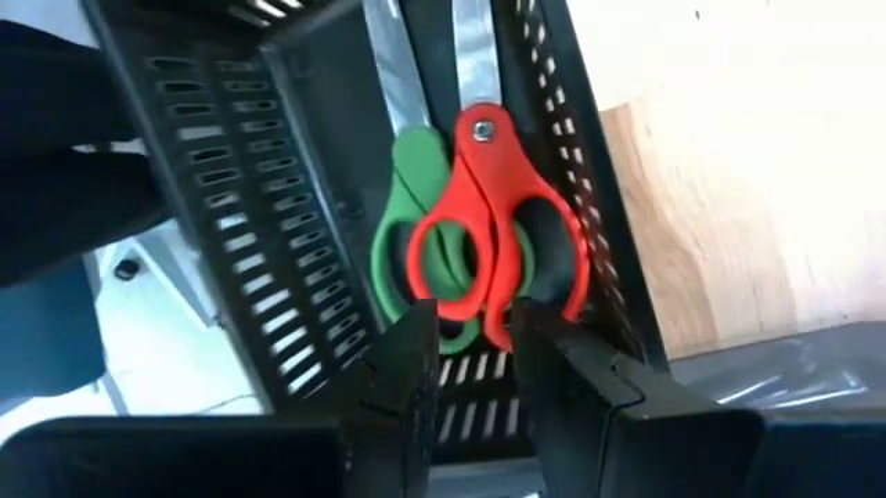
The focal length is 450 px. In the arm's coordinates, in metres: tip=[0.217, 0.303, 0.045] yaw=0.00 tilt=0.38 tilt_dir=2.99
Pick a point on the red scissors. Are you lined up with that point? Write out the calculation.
Red scissors: pixel (540, 277)
Where the gripper would land: (514, 277)
Error right in the image: about 0.006 m
Error up in the image: about -0.003 m
Image right, in the arm's axes = (cos(yaw), sin(yaw)) = (cos(0.00), sin(0.00)) = (1.000, 0.000)
Image up, in the arm's axes = (-sin(yaw), cos(yaw)) = (0.000, 1.000)
Move = error right * image right + error up * image up = 0.006 * (1.000, 0.000) + (-0.003) * (0.000, 1.000) = (0.006, -0.003) m
Goal = tip + move = (0.217, 0.303) + (0.006, -0.003) = (0.223, 0.300) m
Distance to move = sqrt(0.006^2 + (-0.003)^2) = 0.007 m
Lined up (within 0.02 m)? 0.007 < 0.02, so yes
